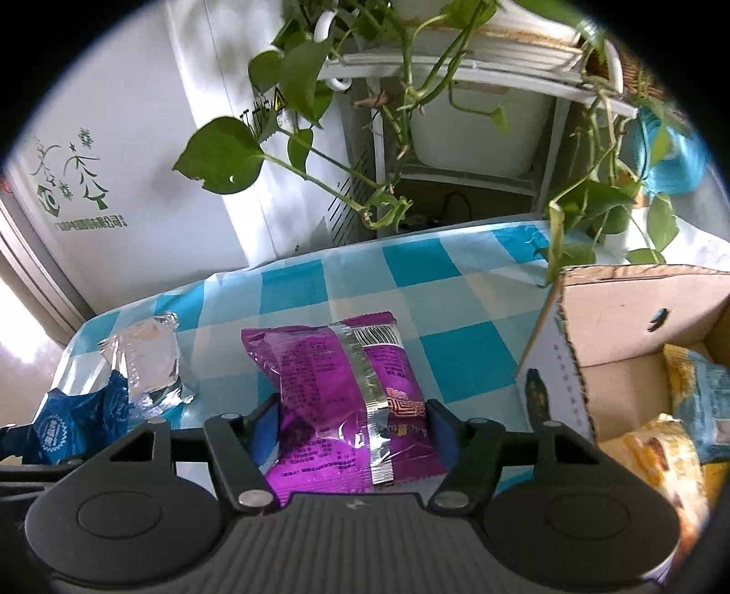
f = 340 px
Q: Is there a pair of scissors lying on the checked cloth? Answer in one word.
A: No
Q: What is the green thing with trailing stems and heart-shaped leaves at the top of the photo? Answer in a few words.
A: A leafy vine plant
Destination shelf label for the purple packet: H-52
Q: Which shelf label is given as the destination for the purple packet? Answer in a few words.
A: H-52
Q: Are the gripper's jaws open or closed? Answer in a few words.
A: Open
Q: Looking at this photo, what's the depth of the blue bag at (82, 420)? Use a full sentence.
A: Looking through the camera, the blue bag at (82, 420) is about 12.2 centimetres away.
